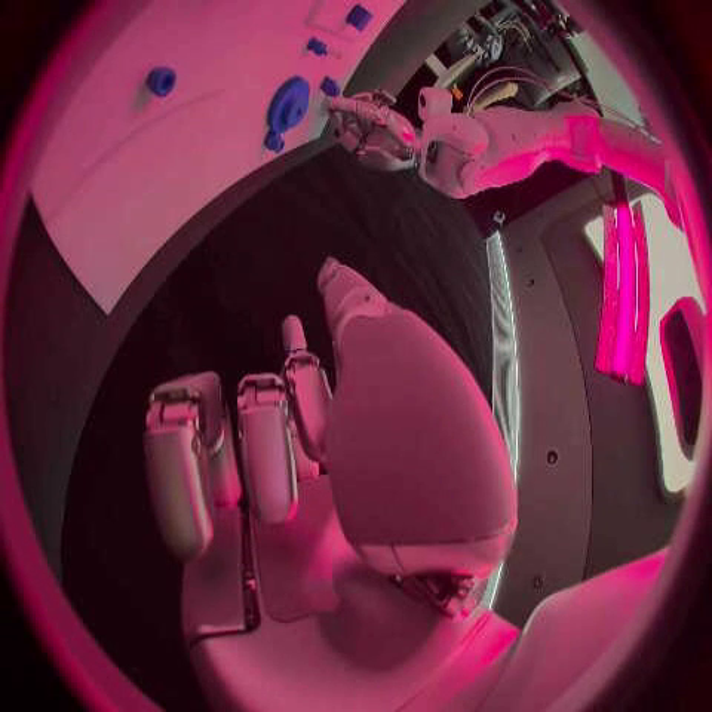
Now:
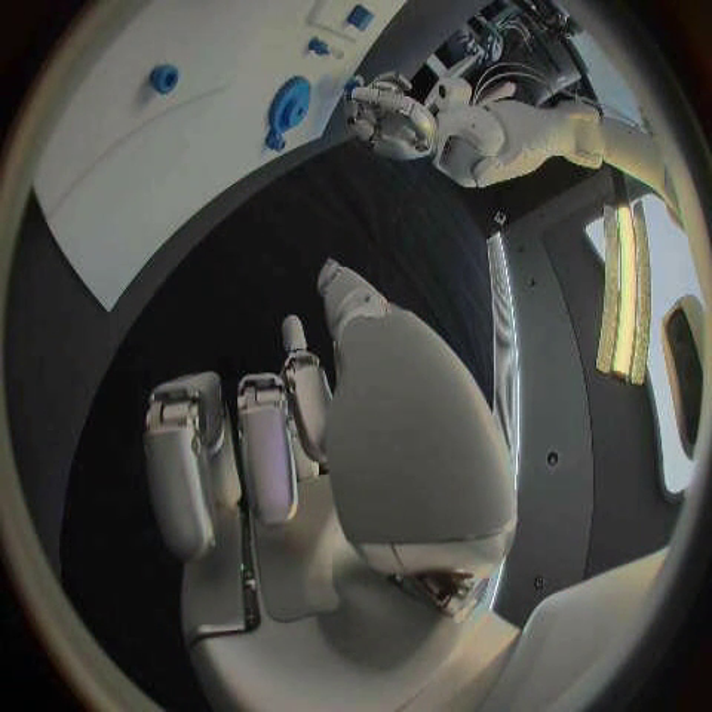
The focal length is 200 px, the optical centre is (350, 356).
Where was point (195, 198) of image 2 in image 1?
[194, 198]
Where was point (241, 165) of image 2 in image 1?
[240, 165]
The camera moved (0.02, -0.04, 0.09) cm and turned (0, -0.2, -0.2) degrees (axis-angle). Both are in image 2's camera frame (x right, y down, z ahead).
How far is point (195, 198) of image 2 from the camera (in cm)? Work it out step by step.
Same point in image 1: (194, 198)
Lens distortion: too large to triangulate
Depth ≈ 13.9 cm
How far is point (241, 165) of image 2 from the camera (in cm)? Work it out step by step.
Same point in image 1: (240, 165)
Lens distortion: too large to triangulate
Depth ≈ 17.1 cm
